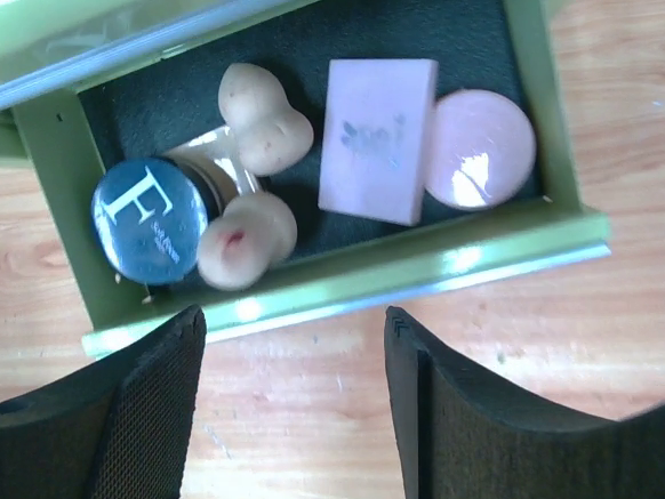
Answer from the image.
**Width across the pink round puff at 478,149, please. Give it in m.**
0.047 m

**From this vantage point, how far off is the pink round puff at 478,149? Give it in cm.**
22.5 cm

